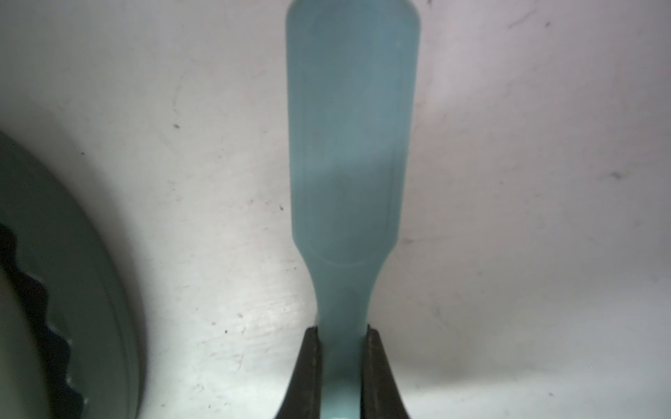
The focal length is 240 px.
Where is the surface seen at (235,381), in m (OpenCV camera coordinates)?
(-0.044, 0.071, 0.104)

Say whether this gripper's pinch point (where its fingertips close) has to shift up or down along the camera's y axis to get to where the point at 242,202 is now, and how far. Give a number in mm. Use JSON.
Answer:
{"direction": "up", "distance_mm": 53}

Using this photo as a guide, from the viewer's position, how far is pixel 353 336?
0.087 metres

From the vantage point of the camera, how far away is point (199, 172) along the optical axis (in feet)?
0.300

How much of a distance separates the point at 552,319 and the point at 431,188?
6.5 centimetres

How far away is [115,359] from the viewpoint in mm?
89

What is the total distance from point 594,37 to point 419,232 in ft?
0.262

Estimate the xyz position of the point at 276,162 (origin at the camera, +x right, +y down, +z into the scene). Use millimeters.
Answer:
(-22, -16, 88)

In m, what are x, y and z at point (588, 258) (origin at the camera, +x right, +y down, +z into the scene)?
(0.091, 0.017, 0.084)

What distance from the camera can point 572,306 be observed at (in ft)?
0.285

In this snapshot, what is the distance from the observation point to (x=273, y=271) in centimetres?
9.5

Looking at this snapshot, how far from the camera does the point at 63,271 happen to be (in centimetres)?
8.0

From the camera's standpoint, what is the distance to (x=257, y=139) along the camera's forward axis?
0.288 feet

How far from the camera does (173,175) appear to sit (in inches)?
3.63

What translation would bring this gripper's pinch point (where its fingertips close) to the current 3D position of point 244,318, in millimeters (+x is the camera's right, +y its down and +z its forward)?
(-39, -7, 4)

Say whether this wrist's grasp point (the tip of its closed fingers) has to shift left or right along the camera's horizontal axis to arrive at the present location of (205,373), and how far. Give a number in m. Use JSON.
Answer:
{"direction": "left", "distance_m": 0.059}

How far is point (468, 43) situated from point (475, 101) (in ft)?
0.058

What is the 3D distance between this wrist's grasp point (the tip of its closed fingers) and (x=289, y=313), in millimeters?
22

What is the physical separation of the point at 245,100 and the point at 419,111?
6.2 cm

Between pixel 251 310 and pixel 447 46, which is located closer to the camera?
pixel 447 46

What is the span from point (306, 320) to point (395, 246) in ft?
0.152

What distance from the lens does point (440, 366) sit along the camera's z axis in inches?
3.76

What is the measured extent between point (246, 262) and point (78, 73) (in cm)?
9.3
